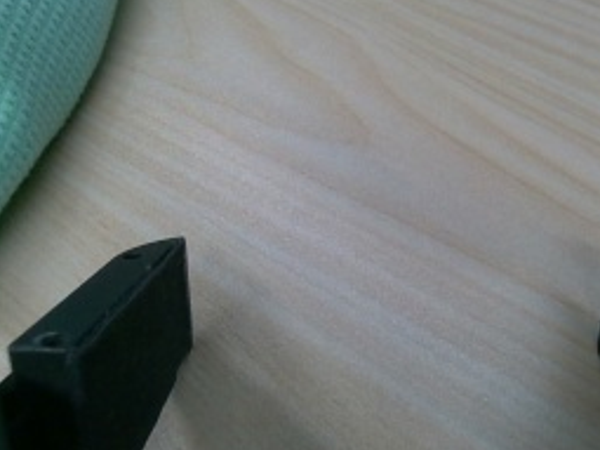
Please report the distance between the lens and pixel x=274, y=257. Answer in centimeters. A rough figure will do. 11 cm from the camera.
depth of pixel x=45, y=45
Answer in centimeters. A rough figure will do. Its depth is about 12 cm.
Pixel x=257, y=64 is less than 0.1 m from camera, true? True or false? false
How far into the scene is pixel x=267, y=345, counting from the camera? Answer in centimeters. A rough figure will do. Around 10 cm.
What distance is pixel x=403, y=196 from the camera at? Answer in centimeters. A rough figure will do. 12 cm, roughly.
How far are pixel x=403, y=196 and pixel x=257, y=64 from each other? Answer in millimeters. Estimated: 56 mm.
